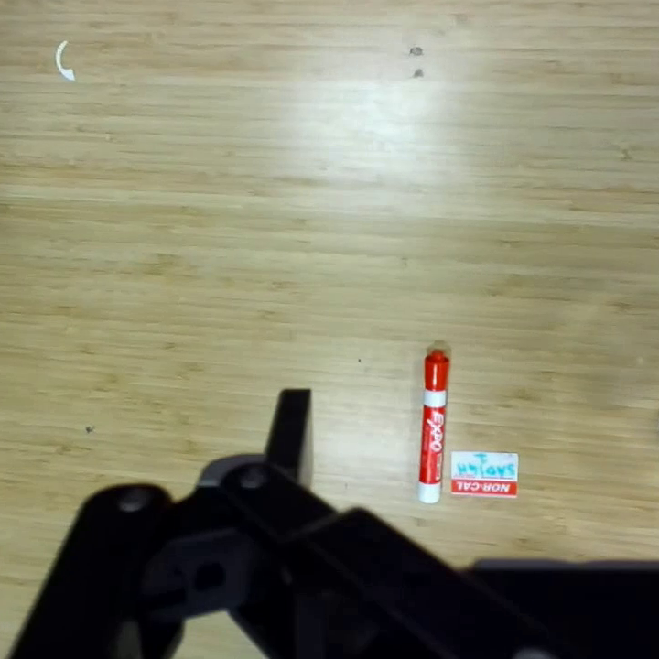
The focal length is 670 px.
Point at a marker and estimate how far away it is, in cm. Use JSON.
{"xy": [433, 439], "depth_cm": 50.3}
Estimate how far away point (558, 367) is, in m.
0.492
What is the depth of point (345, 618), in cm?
9.4
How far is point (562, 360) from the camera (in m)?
0.490
